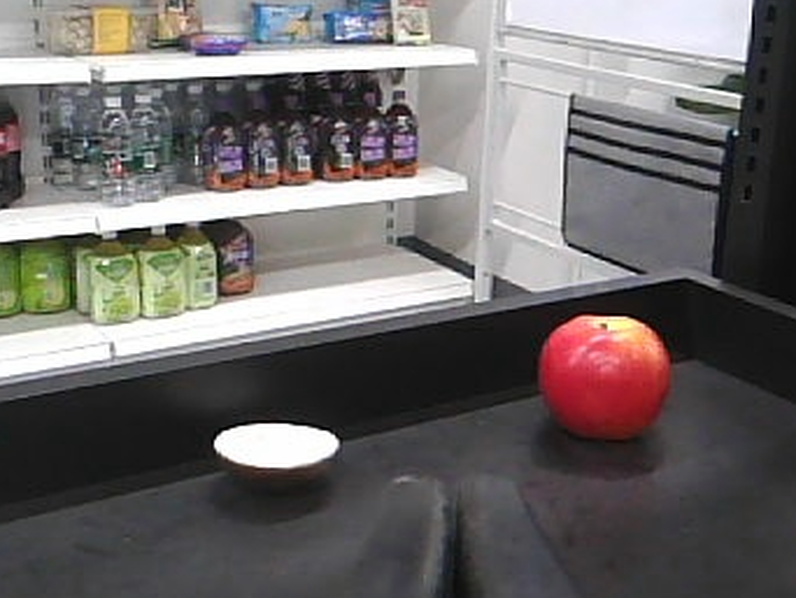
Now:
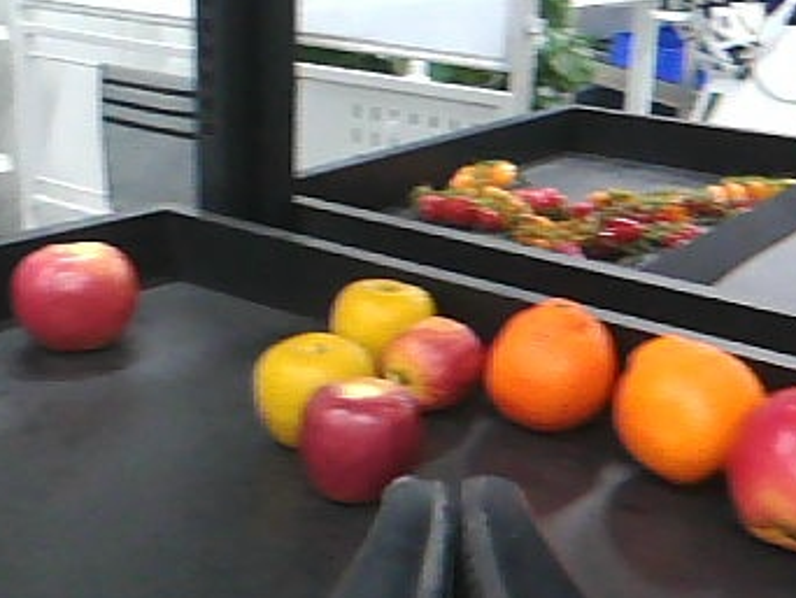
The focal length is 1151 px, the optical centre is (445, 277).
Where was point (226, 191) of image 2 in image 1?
[758, 264]
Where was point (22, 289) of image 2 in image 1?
[553, 366]
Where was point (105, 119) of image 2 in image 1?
[568, 150]
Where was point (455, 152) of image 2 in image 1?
out of view
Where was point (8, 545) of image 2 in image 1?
out of view
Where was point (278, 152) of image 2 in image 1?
out of view
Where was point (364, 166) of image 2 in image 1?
out of view
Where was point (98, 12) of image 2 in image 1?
[576, 41]
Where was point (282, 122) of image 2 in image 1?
out of view
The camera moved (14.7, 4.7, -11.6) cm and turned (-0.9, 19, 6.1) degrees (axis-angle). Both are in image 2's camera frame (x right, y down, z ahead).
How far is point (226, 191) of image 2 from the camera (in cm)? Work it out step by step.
Same point in image 1: (758, 264)
Lens distortion: small
Corrected for the turn = (758, 264) rotated by (0.9, -19, -6.1) degrees = (366, 234)
Disparity in x = 366 - 226 = 140 px
Pixels from centre = 366 - 445 = -79 px
Depth = (focal length · move right - pixels from centre · move ahead) / disparity = (1151 · 14.7 - (-79) · (-11.6)) / 140 = (16919.7 - 916.4) / 140 = 16003.3 / 140 = 114.3 cm
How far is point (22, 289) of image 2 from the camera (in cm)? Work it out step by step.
Same point in image 1: (553, 366)
Lens distortion: small
Corrected for the turn = (553, 366) rotated by (0.9, -19, -6.1) degrees = (175, 358)
Disparity in x = 175 - 22 = 153 px
Pixels from centre = 175 - 445 = -270 px
Depth = (focal length · move right - pixels from centre · move ahead) / disparity = (1151 · 14.7 - (-270) · (-11.6)) / 153 = (16919.7 - 3132) / 153 = 13787.7 / 153 = 90.1 cm
